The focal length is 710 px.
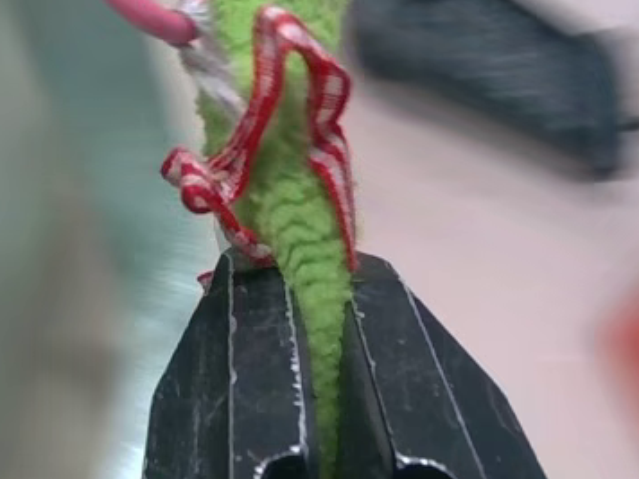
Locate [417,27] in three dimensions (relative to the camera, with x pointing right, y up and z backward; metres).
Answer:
(0.045, 0.098, -0.327)

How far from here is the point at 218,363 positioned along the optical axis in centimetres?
6.9

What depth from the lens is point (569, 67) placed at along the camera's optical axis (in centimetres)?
40.9

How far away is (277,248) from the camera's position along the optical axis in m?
0.079

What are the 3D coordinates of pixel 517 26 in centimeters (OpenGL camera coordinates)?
(10.7, 11.6, -39.0)

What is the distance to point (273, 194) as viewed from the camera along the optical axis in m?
0.080

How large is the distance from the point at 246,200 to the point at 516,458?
1.53 inches

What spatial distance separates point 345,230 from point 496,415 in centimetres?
2.5

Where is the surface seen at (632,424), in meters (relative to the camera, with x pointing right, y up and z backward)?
(0.152, -0.090, -0.373)

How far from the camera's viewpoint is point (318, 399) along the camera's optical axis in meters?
0.075

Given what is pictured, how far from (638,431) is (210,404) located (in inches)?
14.06

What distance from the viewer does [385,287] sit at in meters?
0.080

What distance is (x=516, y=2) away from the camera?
39.3 cm

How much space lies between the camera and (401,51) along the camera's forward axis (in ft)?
1.044

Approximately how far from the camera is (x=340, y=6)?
92mm

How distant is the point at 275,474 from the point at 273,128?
0.038 meters
